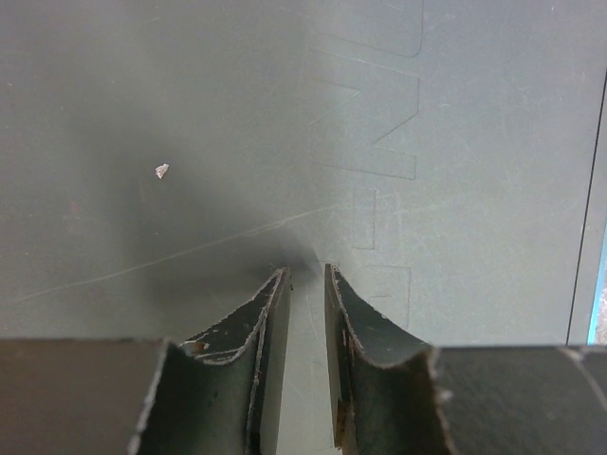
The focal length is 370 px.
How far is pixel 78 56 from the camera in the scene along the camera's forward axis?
0.121m

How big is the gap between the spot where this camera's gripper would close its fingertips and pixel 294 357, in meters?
0.038

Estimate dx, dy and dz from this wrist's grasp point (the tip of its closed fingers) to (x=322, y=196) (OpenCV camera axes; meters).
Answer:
(0.007, -0.032, 0.002)

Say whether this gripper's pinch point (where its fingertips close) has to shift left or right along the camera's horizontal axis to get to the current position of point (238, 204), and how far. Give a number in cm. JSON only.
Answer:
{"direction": "left", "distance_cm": 2.5}

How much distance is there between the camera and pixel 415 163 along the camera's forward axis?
0.161 meters

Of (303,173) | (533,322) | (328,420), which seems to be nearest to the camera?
(303,173)

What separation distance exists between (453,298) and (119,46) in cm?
17.2

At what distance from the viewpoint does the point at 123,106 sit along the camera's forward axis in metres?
0.124

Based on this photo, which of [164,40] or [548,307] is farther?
[548,307]

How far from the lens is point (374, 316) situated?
96 mm

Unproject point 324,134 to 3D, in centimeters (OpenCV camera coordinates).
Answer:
(0.6, -3.8, 14.8)

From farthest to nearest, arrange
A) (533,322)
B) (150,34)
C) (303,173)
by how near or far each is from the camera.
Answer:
1. (533,322)
2. (303,173)
3. (150,34)

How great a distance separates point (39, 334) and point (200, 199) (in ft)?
0.241

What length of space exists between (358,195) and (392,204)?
0.053 ft

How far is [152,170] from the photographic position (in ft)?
0.426

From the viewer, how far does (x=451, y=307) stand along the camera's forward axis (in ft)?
0.586

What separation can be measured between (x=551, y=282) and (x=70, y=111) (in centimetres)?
23.1

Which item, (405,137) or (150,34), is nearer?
(150,34)

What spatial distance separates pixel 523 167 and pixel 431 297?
7.8 centimetres

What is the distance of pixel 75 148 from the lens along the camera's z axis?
122mm

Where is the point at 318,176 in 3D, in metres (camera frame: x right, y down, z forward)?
(0.004, -0.021, 0.150)

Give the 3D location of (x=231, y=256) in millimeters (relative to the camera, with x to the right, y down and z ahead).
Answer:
(-30, 11, 143)

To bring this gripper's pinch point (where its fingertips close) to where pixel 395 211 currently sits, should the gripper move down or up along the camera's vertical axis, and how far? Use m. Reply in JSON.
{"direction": "up", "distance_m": 0.026}

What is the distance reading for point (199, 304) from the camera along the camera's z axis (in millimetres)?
143

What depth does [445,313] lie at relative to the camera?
178 mm

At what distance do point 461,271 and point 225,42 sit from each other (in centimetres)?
14.2
